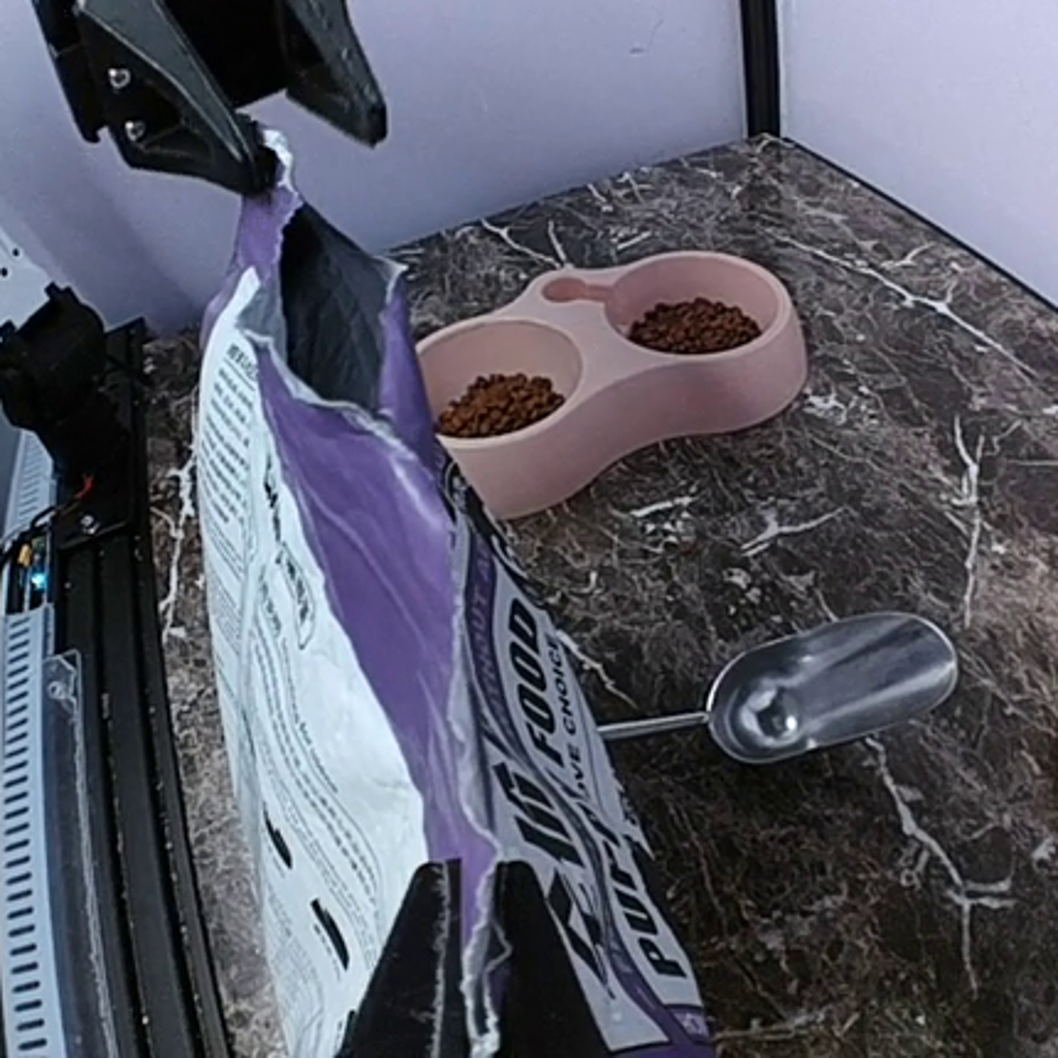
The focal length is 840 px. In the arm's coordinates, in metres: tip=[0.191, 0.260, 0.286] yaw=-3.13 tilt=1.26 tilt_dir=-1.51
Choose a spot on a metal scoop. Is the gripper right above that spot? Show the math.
Metal scoop: at (825, 687)
Spot straight below the gripper: below the picture
Gap right in the picture ≈ 0.123 m
Gap up in the picture ≈ 0.158 m
Picture right, in the arm's axes = (cos(yaw), sin(yaw)) = (cos(-3.13), sin(-3.13)) = (-1.000, -0.012)
Picture up, in the arm's axes = (-sin(yaw), cos(yaw)) = (0.012, -1.000)
Move = gap right * picture right + gap up * picture up = 0.123 * (-1.000, -0.012) + 0.158 * (0.012, -1.000) = (-0.121, -0.159) m
Goal = tip + move = (0.191, 0.260) + (-0.121, -0.159) = (0.070, 0.101) m
Length of the move = sqrt((-0.121)^2 + (-0.159)^2) = 0.200 m
Lined up (within 0.02 m)? 0.200 >= 0.02, so no
